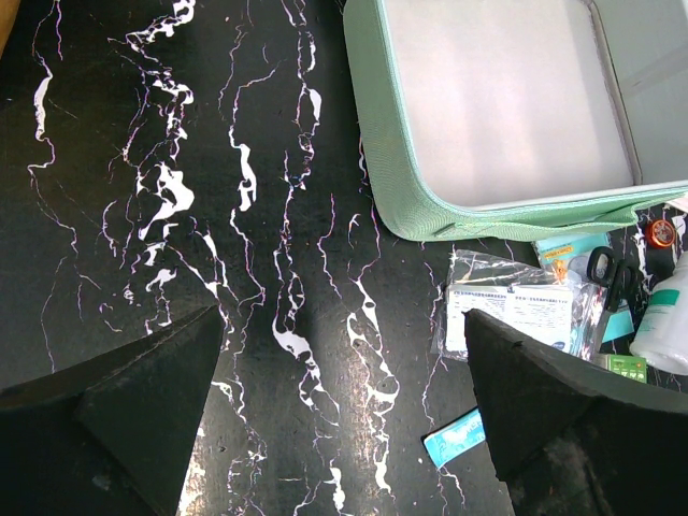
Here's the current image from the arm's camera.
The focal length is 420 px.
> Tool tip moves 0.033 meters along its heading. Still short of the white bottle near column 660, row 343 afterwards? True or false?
True.
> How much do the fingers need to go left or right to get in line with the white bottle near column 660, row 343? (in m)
Right 0.242 meters.
